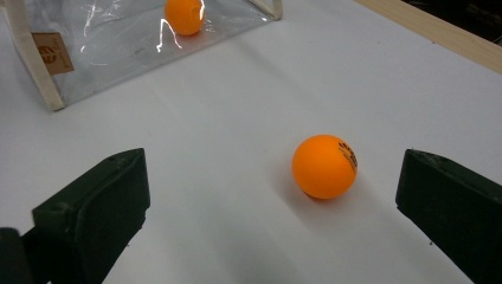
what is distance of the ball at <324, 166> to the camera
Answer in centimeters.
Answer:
Approximately 14 centimeters.
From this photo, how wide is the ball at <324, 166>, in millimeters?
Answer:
Approximately 38 millimeters.
